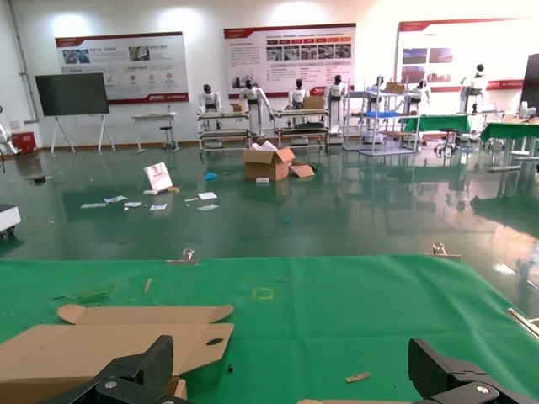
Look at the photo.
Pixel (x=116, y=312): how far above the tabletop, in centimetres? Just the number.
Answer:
0.0
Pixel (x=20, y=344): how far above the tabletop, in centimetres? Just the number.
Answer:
2.6
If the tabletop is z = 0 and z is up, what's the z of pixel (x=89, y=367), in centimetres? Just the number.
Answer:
4.0
